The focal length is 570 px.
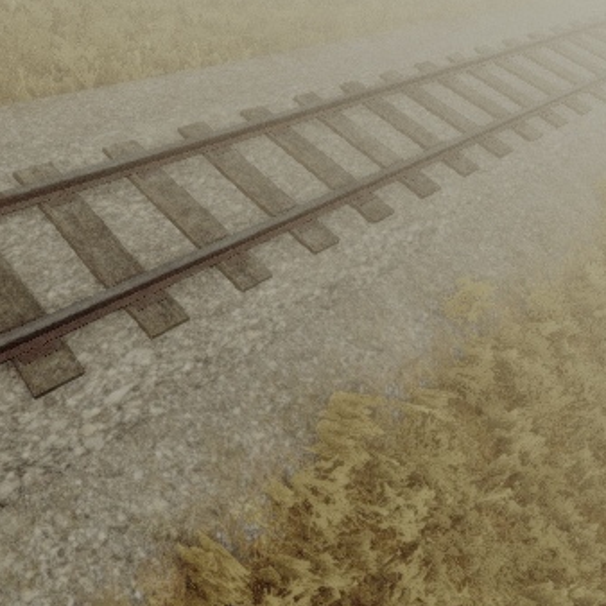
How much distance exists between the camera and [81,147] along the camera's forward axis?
20.7 ft

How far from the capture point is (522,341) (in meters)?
6.80

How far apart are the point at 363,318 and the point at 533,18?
41.9 feet

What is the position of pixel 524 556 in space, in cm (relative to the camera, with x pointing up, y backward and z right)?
(-219, -531, 189)

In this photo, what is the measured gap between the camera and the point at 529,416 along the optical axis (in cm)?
635

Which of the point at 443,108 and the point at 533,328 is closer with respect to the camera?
the point at 533,328

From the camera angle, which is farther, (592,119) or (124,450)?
(592,119)

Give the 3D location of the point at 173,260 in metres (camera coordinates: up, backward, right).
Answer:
(0.40, -5.30, -1.24)

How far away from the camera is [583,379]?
6.80 meters

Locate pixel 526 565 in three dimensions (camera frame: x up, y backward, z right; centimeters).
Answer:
(-221, -517, 185)

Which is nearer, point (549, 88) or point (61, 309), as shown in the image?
point (61, 309)

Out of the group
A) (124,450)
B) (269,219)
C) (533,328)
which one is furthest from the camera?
(533,328)

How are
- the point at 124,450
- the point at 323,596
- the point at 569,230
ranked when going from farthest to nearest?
the point at 569,230 > the point at 323,596 > the point at 124,450

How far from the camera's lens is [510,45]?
12.6 meters

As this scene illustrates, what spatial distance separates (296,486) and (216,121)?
490cm

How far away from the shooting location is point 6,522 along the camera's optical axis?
12.4ft

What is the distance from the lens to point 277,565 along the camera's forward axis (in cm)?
461

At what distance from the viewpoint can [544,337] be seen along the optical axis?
7.34 m

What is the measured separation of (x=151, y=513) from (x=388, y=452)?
221cm

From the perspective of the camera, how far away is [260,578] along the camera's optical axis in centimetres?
448

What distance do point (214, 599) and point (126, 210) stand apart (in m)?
3.77

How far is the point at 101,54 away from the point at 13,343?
578 cm

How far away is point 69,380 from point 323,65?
7546mm
